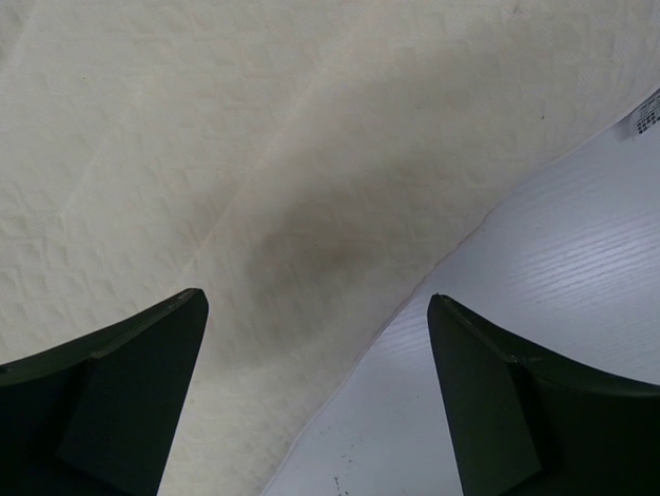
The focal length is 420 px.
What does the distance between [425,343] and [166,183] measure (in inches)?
7.51

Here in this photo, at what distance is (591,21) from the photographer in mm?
150

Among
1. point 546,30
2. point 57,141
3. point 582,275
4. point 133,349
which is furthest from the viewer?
point 582,275

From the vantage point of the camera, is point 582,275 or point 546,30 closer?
point 546,30

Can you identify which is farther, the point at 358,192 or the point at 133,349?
the point at 358,192

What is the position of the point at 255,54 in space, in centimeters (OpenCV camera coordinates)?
(-3.0, -7.9, 16.9)

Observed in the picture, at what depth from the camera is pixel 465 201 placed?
0.174 metres

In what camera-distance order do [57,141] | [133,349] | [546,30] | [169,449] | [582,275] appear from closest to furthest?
[133,349] < [169,449] < [546,30] < [57,141] < [582,275]

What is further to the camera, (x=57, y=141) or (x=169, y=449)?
(x=57, y=141)

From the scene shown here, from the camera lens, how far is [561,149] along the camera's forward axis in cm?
17.3

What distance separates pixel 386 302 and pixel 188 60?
0.137 meters

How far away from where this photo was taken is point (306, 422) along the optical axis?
0.717 ft

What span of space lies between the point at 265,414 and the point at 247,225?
93 mm

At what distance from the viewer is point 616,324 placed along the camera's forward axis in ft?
0.888

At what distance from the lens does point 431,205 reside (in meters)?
0.173

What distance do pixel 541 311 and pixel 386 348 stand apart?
0.345 feet

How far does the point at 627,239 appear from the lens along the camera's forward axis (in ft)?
0.849

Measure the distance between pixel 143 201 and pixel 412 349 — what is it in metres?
0.191

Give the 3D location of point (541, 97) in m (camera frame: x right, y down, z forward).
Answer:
(0.081, -0.058, 0.159)

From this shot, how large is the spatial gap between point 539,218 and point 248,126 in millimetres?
188

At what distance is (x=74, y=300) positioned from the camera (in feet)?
0.631

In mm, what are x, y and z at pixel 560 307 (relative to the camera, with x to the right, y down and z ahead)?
(152, 39, 270)

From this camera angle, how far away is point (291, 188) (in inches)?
6.94
